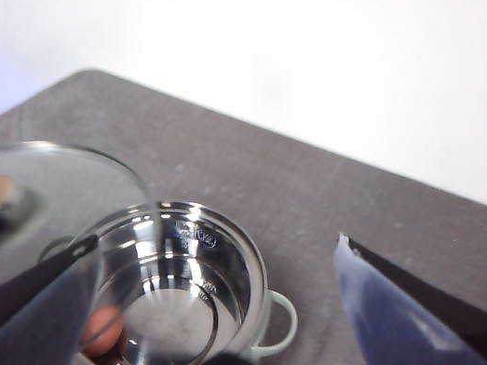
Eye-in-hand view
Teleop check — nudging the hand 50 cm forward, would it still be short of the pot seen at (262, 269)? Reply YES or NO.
NO
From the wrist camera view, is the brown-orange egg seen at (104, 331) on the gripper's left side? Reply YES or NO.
YES
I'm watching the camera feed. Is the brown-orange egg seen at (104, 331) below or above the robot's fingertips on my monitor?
below
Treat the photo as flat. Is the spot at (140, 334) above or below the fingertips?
below
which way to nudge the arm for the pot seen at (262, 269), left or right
right
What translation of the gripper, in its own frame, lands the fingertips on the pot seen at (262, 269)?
right 4.9 cm / down 20.9 cm / forward 28.2 cm
